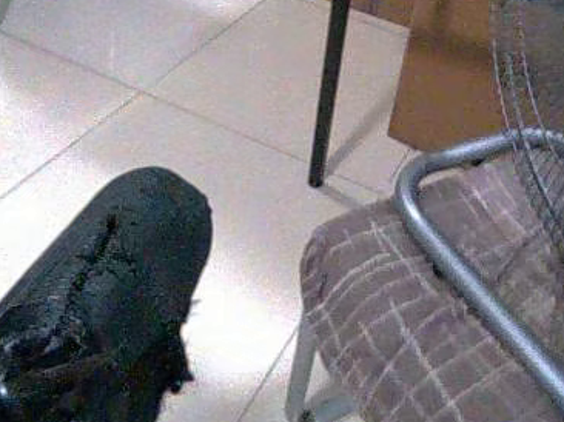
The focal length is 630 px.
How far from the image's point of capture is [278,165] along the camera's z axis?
1.154 m

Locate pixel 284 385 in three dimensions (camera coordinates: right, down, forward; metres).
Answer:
(0.006, 0.233, 0.877)

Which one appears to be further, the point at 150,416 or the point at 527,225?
the point at 527,225

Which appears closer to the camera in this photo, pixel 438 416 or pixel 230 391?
pixel 438 416

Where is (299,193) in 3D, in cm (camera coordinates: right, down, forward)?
(3.3, -3.2, 110.9)

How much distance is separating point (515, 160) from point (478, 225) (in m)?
0.079

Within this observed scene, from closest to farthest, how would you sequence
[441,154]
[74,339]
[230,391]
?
[74,339] → [441,154] → [230,391]

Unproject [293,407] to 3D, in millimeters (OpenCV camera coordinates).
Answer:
(17, 235, 789)

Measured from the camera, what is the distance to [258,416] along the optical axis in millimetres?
851

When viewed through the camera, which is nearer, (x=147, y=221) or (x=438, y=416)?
(x=147, y=221)

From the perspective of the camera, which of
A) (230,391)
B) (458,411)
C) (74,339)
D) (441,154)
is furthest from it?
(230,391)

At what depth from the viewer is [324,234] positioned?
0.538 metres

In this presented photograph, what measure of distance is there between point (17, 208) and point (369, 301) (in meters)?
0.762

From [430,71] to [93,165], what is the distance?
611 millimetres

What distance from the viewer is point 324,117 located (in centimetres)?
101.1

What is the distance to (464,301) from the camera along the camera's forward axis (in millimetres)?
474

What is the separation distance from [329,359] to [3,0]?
52.09 inches

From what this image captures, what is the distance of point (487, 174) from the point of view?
1.866ft

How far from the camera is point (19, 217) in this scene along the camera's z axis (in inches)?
41.70

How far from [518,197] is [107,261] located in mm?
528

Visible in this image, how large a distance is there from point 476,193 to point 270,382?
1.478 feet

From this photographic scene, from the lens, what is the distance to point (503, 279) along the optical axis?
1.598ft

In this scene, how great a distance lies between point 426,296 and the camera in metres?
0.479
